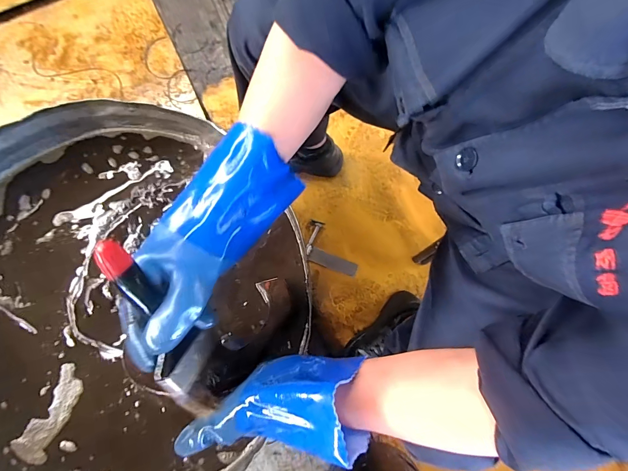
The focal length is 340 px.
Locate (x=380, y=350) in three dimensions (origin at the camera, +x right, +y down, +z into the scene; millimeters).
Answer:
(142, 245, 719)

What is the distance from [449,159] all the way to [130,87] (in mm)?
926

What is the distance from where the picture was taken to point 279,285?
1.588ft

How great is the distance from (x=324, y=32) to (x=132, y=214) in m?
0.403

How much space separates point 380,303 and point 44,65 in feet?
3.665

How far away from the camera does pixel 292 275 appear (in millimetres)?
510

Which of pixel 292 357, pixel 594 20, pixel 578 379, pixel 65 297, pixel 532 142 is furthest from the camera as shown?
pixel 65 297

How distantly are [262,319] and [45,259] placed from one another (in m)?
0.339

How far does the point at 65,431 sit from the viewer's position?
0.467 meters

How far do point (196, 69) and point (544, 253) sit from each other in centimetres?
95.4

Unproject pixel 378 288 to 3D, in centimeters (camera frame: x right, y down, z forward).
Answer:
(15.9, 12.9, 82.7)

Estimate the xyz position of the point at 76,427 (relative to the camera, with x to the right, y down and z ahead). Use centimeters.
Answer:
(-33.1, 26.7, 46.9)

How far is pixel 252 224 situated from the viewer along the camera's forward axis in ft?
1.082

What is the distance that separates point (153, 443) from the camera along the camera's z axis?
46.6cm

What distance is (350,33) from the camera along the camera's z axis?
27.6 centimetres

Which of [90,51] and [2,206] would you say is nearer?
[2,206]

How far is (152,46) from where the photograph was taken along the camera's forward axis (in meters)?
0.937

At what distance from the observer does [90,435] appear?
1.535ft

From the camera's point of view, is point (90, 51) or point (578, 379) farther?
point (90, 51)

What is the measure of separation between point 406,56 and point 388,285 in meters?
0.628

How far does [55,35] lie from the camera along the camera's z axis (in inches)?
37.42

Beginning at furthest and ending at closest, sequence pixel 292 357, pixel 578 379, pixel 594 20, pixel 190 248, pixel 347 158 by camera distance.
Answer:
pixel 347 158
pixel 292 357
pixel 190 248
pixel 578 379
pixel 594 20
